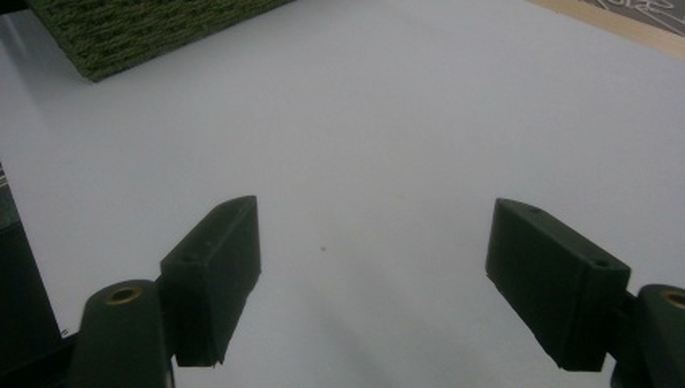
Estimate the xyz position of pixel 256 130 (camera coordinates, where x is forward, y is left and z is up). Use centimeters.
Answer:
(27.0, 6.6, 4.9)

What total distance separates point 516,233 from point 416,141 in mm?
180

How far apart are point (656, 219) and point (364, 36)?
0.278 meters

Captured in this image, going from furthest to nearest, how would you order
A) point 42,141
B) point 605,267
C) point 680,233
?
point 42,141 → point 680,233 → point 605,267

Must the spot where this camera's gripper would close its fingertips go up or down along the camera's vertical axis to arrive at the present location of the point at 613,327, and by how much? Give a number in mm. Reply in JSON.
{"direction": "down", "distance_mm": 19}

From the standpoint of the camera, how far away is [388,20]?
1.202ft

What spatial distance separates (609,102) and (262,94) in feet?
0.933

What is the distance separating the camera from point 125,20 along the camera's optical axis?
297mm

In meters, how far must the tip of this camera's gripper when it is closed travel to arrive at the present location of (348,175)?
0.131

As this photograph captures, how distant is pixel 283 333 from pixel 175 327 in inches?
4.75

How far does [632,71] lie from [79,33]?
46.9 centimetres

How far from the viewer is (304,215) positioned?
0.223 m

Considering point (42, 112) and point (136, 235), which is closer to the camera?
point (136, 235)

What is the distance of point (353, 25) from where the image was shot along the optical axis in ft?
1.188

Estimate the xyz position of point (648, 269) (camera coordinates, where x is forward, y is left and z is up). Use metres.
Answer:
(0.196, -0.172, -0.042)

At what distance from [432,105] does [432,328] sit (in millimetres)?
176

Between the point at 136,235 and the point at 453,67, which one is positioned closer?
the point at 136,235

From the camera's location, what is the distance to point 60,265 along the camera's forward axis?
20.5 centimetres

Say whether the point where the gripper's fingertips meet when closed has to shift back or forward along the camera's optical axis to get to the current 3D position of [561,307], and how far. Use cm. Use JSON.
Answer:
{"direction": "back", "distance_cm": 4.0}

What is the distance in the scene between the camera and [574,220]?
0.216 meters

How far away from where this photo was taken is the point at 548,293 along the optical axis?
76 millimetres

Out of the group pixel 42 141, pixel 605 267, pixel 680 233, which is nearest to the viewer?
pixel 605 267

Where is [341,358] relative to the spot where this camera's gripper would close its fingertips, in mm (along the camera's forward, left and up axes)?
(59, 9, -74)

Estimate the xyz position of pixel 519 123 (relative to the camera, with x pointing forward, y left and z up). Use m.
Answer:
(0.269, -0.137, 0.054)

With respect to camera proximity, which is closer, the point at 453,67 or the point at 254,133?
the point at 254,133

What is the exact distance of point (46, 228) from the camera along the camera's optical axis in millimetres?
221

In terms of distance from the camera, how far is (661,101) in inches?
11.08
